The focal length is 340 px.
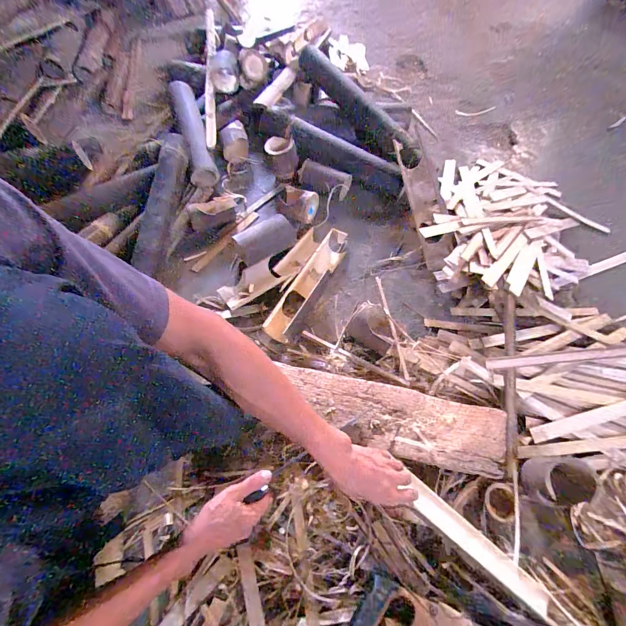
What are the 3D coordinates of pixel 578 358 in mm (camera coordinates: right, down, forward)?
(522, 90, 663)

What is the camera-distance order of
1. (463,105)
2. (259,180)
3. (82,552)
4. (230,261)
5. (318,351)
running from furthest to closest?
(463,105), (259,180), (230,261), (318,351), (82,552)

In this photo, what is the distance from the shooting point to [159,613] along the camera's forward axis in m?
0.503

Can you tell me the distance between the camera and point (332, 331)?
0.726 meters

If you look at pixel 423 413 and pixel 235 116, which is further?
pixel 235 116

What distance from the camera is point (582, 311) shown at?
74.3 centimetres

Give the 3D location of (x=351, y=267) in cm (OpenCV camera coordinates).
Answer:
(9.3, -11.1, 81.8)

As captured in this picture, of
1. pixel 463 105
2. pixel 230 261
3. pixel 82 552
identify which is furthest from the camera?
pixel 463 105

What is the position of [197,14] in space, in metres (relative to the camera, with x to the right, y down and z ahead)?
(-0.477, -1.227, 1.386)

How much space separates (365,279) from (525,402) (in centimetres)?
40.0

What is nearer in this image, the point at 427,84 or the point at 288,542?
the point at 288,542

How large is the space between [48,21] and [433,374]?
1.437m

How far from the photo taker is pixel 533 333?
70.0 centimetres

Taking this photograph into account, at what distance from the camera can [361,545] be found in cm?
52.2

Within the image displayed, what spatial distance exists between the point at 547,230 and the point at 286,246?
627 millimetres

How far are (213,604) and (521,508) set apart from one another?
52.3 cm

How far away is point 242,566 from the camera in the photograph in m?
0.527

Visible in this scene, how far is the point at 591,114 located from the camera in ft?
3.185

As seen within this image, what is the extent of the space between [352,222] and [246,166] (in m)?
0.363

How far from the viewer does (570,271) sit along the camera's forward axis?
77.8cm

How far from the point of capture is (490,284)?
2.207 ft

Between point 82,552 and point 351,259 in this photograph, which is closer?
point 82,552

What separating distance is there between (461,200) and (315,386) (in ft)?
1.995
